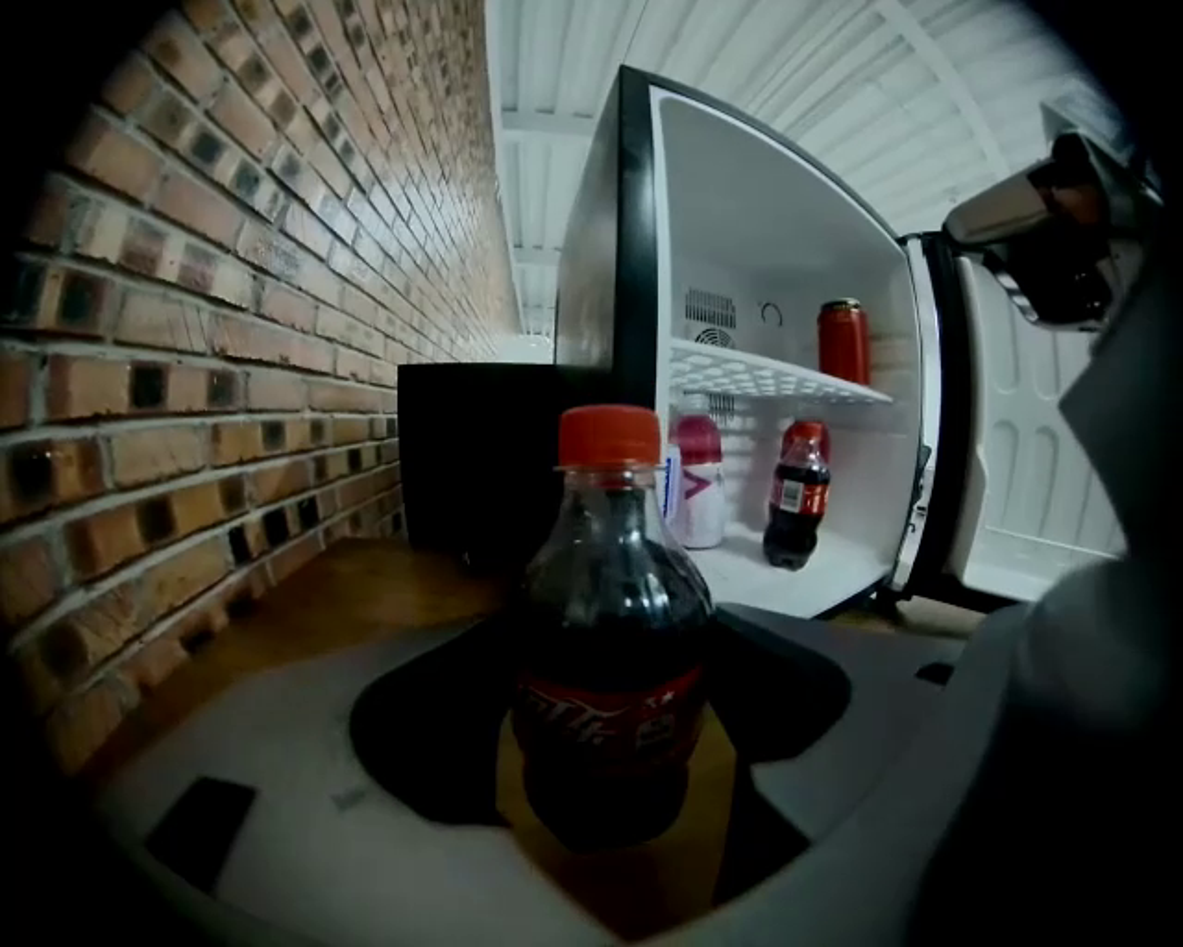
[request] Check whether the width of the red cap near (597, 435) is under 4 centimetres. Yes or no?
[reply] yes
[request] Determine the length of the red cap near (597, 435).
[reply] My estimate is 3.3 centimetres.
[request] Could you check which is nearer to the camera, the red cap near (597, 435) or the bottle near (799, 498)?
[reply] Should be the red cap.
